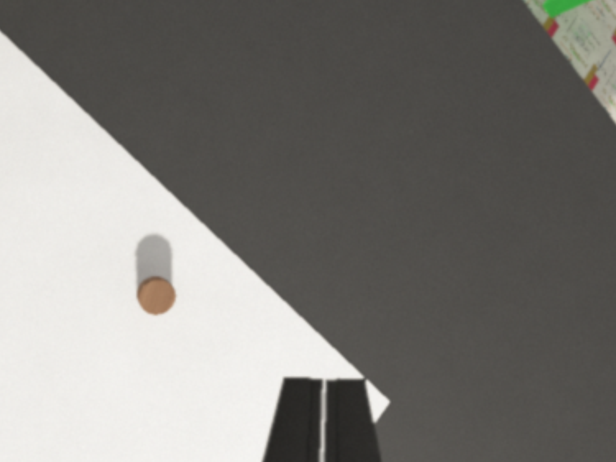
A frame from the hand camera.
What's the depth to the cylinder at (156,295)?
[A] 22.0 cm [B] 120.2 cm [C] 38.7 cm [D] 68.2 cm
C
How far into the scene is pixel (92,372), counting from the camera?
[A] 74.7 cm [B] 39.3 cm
B
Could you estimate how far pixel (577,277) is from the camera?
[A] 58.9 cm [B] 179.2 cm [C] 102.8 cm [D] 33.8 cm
A
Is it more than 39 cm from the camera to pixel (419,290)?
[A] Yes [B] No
A
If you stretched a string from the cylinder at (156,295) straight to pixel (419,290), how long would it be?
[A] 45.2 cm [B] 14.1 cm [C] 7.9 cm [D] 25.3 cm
D
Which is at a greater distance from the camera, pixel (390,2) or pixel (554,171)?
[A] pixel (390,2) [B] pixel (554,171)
B
